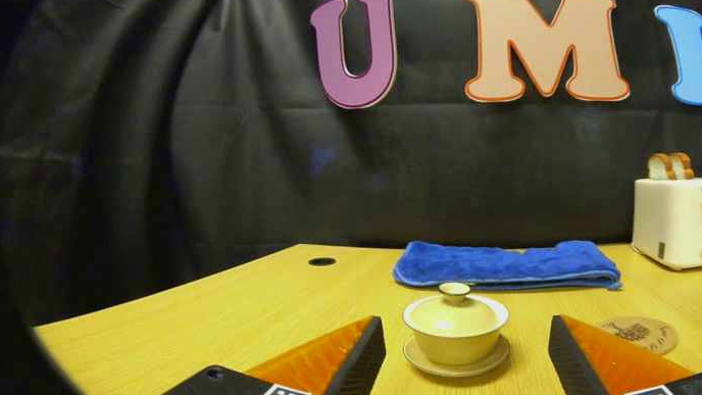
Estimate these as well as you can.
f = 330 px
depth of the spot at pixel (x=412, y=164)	64.8 cm
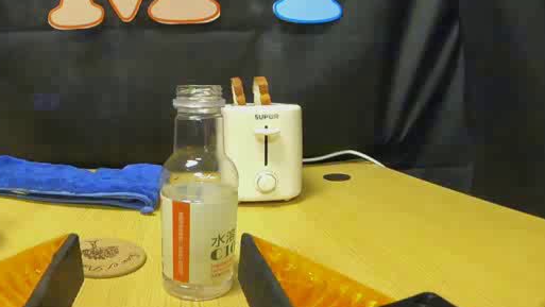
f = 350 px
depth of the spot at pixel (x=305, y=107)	77.9 cm
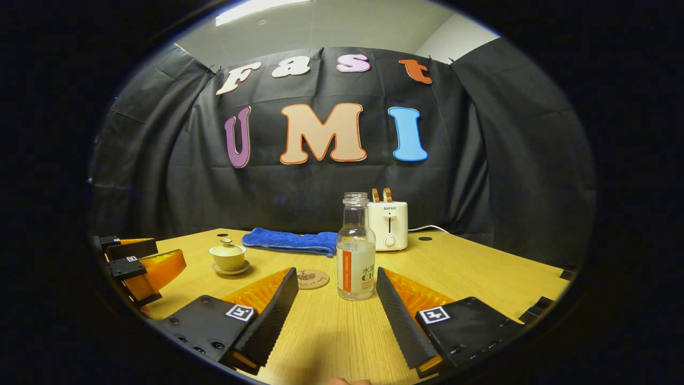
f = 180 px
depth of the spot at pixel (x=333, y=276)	35.4 cm
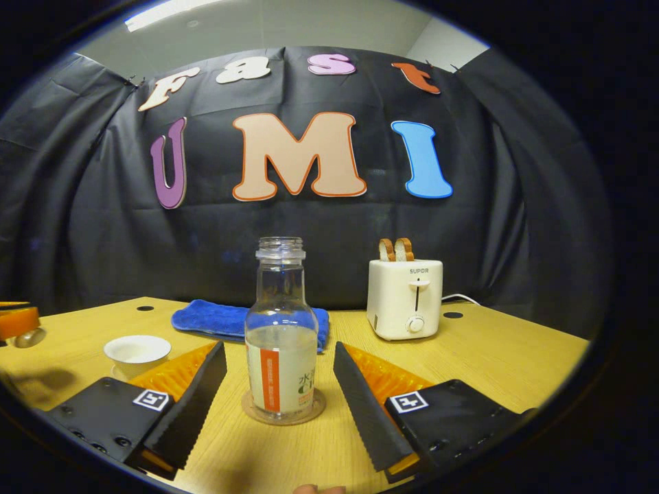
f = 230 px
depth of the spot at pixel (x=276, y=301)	17.1 cm
